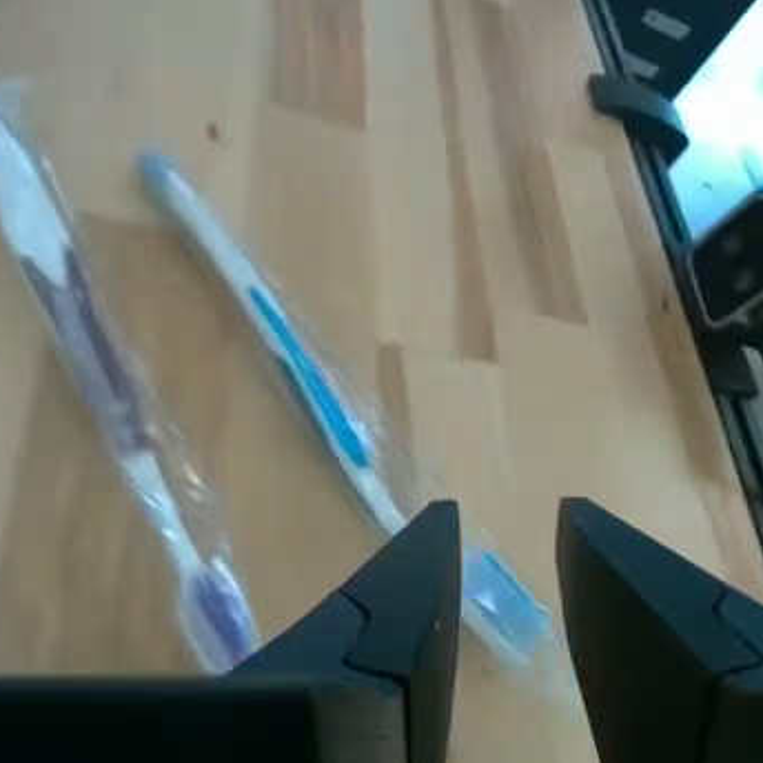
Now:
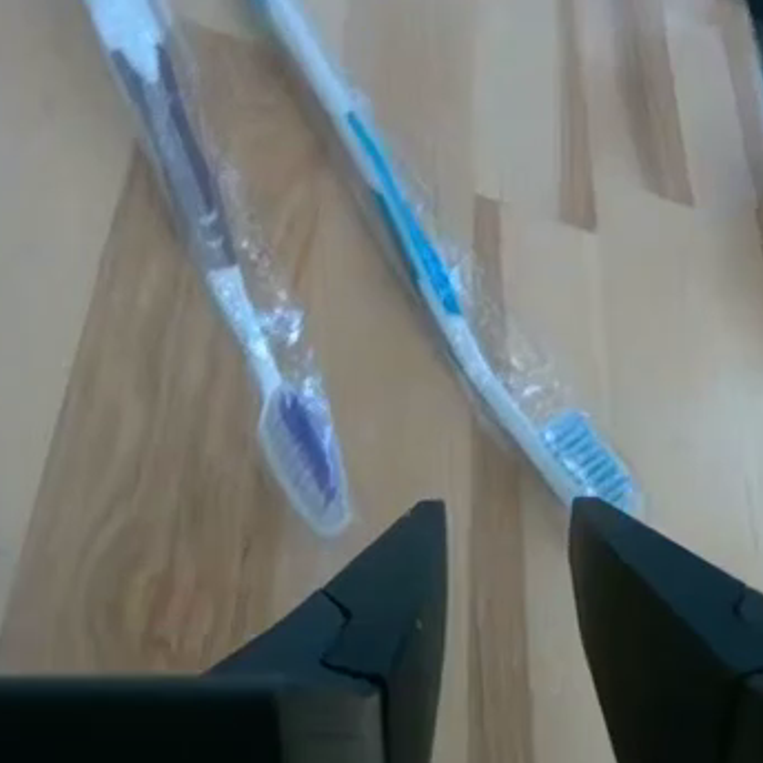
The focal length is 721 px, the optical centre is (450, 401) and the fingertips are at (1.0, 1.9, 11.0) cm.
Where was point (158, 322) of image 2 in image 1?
[74, 521]
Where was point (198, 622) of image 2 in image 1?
out of view
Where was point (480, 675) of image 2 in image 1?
out of view
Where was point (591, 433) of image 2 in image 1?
[501, 569]
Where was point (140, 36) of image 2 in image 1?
[48, 241]
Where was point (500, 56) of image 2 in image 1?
[394, 209]
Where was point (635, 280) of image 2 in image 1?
[537, 404]
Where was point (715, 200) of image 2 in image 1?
[608, 315]
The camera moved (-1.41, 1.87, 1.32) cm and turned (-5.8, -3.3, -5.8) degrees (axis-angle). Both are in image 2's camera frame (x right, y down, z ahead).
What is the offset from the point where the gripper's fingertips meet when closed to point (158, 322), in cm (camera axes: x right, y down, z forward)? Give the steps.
Match in image 1: (74, 521)
Lens distortion: small
Corrected for the turn = (74, 521) rotated by (5.8, 3.3, 5.8) degrees = (122, 410)
Shift in y = 410 − 322 = 88 px
Pixels from centre = 410 − 401 = 9 px
Depth = (focal length × move down − pixels from centre × move ahead) / shift = (721 × 1.87 − 9 × 1.32) / 88 = (1348.27 − 11.88) / 88 = 1336.39 / 88 = 15.2 cm
Right of the camera = (x − centre x) × depth / focal length = (158 − 450) × 15.2 / 721 = -6.2 cm
Down from the camera = (y − centre y) × depth / focal length = (322 − 401) × 15.2 / 721 = -1.7 cm
Offset = (right, down, depth) − fingertips = (-6.2, -1.7, 15.2) − (1.0, 1.9, 11.0) = (-7.2, -3.6, 4.2) cm
Would closing now pinch that exact spot? no
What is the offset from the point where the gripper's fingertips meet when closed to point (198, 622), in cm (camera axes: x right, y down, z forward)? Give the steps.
Match in image 1: out of view, so can't triangulate
Depth ≈ 13.7 cm
Right of the camera = (x − centre x) × depth / focal length = (198 − 450) × 13.7 / 721 = -4.8 cm
Down from the camera = (y − centre y) × depth / focal length = (622 − 401) × 13.7 / 721 = 4.2 cm
Offset = (right, down, depth) − fingertips = (-4.8, 4.2, 13.7) − (1.0, 1.9, 11.0) = (-5.8, 2.3, 2.7) cm
Would closing now pinch that exact spot? no
